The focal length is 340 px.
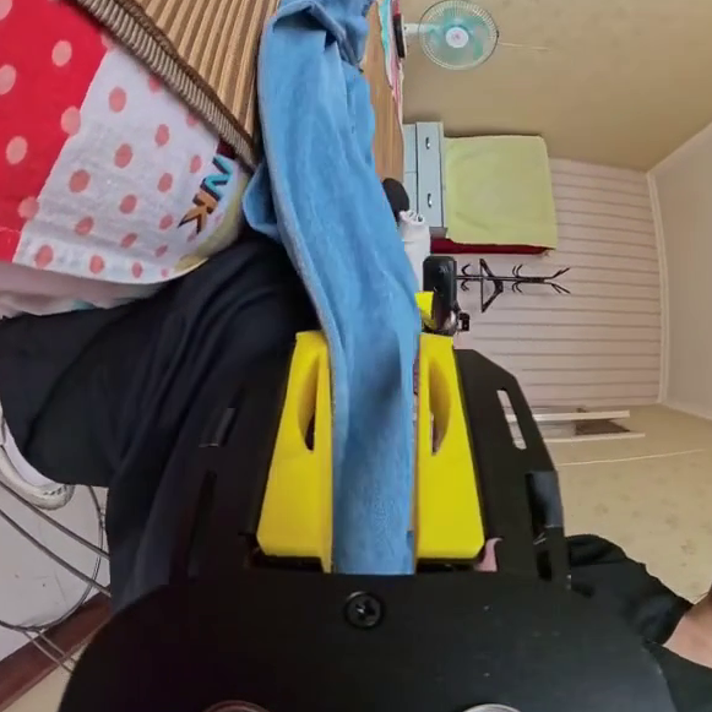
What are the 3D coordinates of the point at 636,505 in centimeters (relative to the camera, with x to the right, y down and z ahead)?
(134.6, 74.9, 124.0)

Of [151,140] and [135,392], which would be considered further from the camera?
[135,392]

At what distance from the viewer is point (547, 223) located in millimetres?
2710

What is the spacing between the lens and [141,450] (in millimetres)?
239

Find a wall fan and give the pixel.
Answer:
(455, 33)

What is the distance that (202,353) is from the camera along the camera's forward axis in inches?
9.43

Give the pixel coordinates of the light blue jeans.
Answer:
(326,146)

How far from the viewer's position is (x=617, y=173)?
2.80 meters

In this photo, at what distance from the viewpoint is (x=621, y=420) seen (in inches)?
96.49

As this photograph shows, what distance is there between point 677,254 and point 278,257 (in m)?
4.25

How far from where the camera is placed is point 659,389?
115.93 inches

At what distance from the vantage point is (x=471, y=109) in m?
2.37

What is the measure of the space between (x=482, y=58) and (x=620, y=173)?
8.731ft

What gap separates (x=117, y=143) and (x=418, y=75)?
2.77 meters

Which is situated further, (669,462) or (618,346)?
(618,346)

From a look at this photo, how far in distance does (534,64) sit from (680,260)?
252.8cm

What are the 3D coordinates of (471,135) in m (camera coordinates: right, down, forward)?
(1.071, -2.101, 2.765)

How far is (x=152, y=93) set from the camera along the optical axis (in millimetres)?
127

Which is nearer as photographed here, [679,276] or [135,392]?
[135,392]
